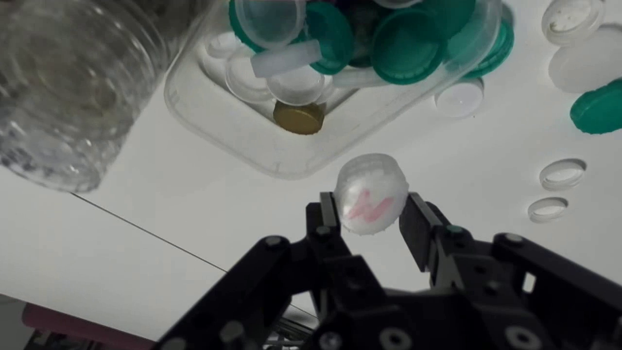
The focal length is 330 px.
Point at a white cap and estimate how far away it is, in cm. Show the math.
Location: (368, 218)
Endpoints: (363, 154), (380, 231)
Size in the image = √((380 - 363)² + (231 - 154)²) = 79 px
Actual size ≈ 4.0 cm
Distance from the camera = focal length × actual size / size in the image = 330 × 4.0 / 79 = 16.7 cm
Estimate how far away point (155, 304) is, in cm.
76.4
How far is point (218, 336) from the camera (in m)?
0.082
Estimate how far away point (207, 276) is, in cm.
58.4
